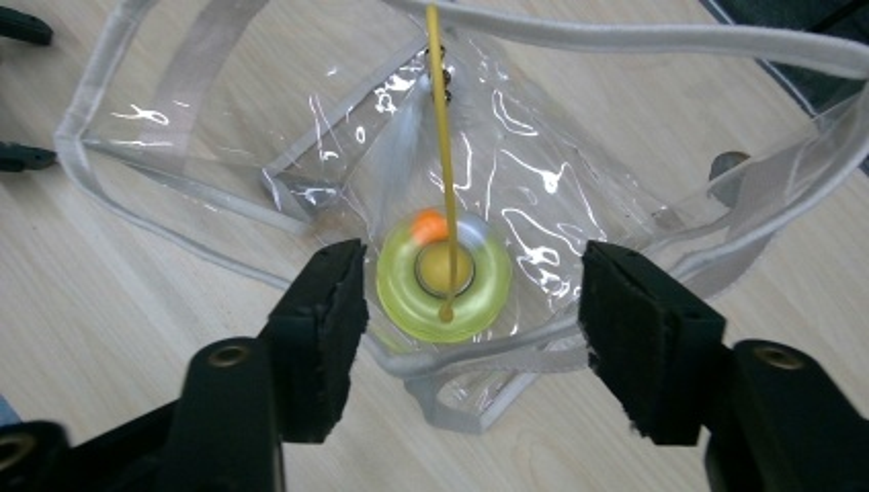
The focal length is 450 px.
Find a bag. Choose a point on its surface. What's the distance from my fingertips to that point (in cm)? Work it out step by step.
Where the fingertips would meet: pixel (469, 271), depth ≈ 11.2 cm
Bag: pixel (255, 148), depth ≈ 33.5 cm
Forward = object depth − fingertip depth = 33.5 − 11.2 = 22.3 cm
Right of the fingertips ≈ -14.3 cm
Down from the fingertips ≈ -8.0 cm
Straight-line distance = √(forward² + right² + down²) = √(22.3² + (-14.3)² + (-8.0)²) = 27.7 cm
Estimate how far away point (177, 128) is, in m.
0.26
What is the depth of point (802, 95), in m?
1.04
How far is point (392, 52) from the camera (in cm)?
34.9
